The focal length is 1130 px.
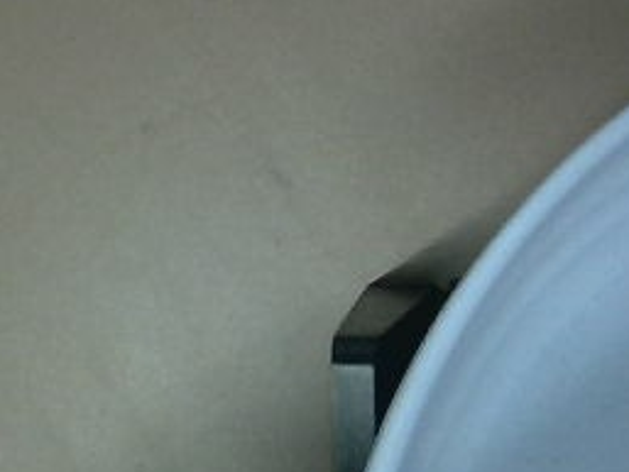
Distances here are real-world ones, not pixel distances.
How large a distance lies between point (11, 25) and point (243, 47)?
0.053 meters

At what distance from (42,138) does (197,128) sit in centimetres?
3.6

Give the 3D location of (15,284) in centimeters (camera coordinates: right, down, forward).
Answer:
(-6.9, 1.1, 25.8)

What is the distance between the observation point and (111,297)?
0.840ft

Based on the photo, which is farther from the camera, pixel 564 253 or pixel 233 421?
pixel 233 421

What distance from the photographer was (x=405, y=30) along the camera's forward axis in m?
0.244

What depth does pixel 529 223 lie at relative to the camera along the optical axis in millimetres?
157

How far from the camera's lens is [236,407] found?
255 millimetres

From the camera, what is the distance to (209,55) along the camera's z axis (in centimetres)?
24.9

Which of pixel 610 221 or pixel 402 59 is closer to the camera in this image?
pixel 610 221

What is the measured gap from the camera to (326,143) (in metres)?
0.247

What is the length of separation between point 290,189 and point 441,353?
100 millimetres

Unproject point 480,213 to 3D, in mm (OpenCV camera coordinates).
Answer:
(35, -5, 245)

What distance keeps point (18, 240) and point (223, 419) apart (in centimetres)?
6.3

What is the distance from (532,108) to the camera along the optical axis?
242 millimetres

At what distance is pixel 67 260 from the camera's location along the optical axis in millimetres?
256

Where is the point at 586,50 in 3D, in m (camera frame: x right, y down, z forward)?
(0.055, -0.038, 0.240)

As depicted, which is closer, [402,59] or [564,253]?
[564,253]

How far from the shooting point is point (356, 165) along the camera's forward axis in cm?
24.7

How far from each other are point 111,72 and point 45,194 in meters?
0.031
